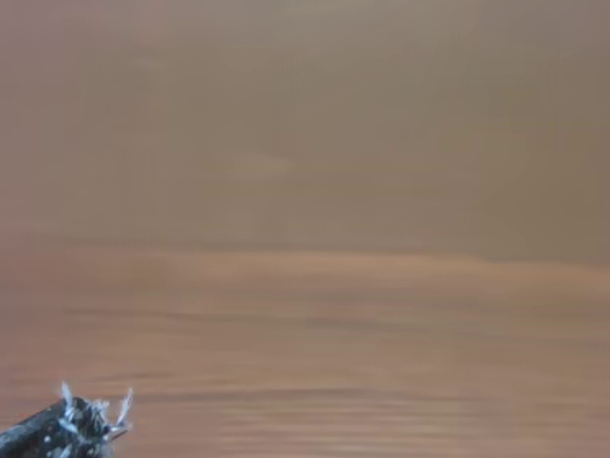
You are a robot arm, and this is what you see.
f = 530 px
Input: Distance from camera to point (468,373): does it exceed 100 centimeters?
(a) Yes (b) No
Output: b
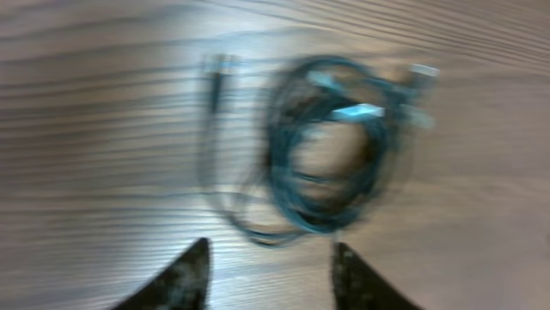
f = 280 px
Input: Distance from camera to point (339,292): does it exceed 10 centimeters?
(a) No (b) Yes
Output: a
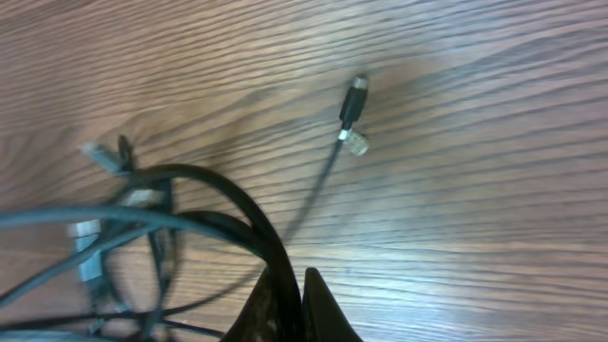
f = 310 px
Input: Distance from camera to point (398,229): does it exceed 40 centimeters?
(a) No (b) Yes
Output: a
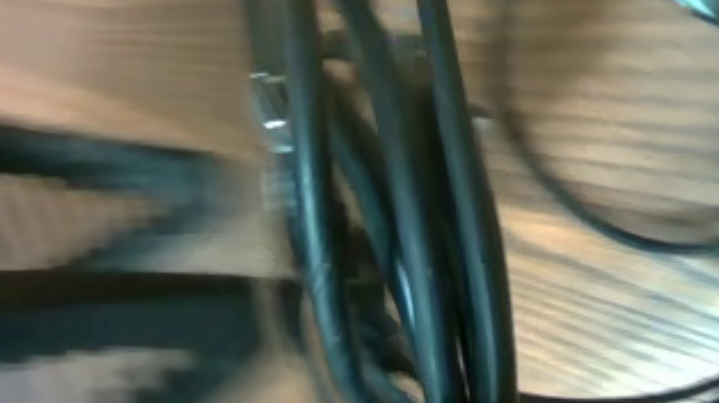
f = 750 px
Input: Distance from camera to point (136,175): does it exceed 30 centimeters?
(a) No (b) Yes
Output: a
